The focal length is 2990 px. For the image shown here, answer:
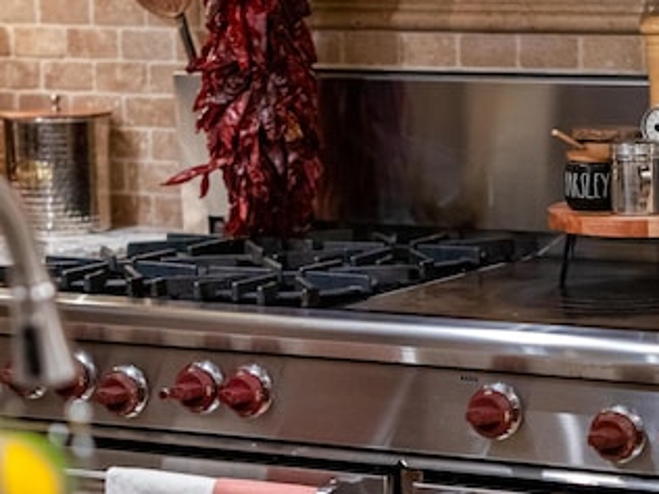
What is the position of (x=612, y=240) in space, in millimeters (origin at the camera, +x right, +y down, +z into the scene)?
(508, -11, 5362)

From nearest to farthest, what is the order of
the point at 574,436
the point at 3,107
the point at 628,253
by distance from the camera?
the point at 574,436, the point at 628,253, the point at 3,107

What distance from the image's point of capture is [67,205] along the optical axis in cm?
592

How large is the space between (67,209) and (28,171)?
4.2 inches

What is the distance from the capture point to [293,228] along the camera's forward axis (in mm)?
5496

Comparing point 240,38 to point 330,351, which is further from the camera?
point 240,38

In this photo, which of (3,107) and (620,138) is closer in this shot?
(620,138)

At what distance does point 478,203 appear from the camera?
550cm

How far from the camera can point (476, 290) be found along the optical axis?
4862 mm

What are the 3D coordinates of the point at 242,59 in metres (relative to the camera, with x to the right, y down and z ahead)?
(-0.15, -0.34, 5.34)

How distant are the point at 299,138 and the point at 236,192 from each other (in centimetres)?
15

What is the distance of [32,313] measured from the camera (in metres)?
2.09

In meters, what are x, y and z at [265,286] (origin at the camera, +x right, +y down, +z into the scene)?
(-0.10, 0.06, 4.75)

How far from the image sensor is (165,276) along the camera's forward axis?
16.4 ft

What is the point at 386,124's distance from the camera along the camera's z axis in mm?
5619

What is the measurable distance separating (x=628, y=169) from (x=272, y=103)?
2.93ft

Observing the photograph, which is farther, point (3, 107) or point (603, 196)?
point (3, 107)

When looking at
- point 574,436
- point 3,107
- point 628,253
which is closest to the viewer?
point 574,436

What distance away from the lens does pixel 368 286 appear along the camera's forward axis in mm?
4809

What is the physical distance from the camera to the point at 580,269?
206 inches

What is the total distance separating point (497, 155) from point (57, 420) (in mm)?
1059

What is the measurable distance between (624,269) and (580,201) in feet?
1.41

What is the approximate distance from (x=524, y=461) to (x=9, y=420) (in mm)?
979
